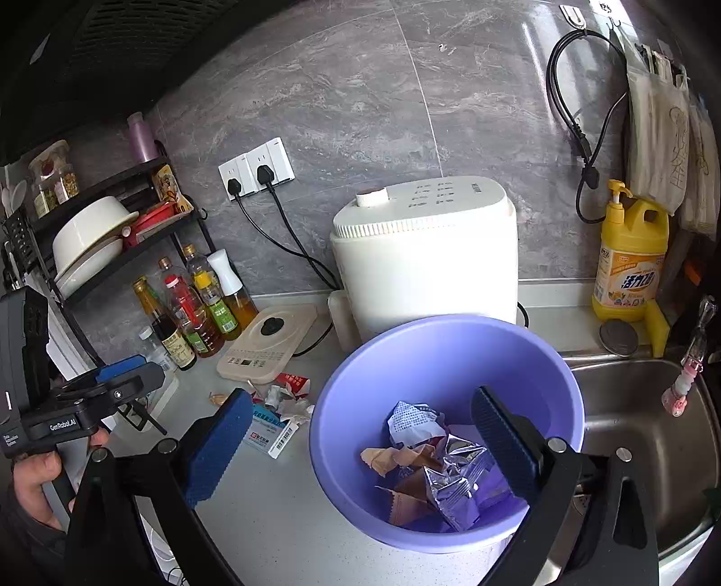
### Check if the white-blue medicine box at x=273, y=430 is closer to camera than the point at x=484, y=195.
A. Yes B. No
B. No

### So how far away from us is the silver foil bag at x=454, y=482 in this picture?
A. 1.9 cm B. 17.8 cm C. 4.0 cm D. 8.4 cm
B. 17.8 cm

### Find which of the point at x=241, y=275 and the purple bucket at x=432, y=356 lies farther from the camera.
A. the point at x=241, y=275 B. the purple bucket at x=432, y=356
A. the point at x=241, y=275

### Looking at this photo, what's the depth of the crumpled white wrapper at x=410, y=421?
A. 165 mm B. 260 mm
B. 260 mm

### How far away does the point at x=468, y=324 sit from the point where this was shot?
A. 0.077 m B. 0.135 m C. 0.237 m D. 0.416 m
C. 0.237 m

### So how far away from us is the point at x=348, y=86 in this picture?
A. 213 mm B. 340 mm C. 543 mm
B. 340 mm

